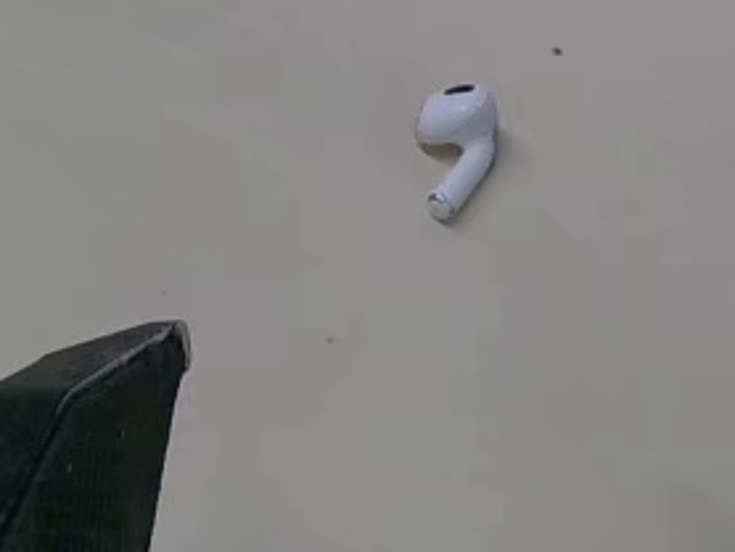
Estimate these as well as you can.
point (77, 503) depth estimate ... 7.6cm.
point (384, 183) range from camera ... 21.0cm.
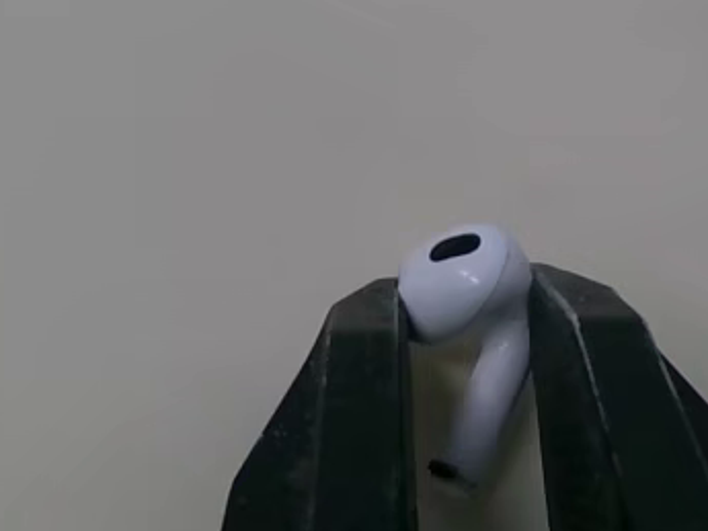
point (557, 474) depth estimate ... 7.8cm.
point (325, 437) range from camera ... 6.8cm.
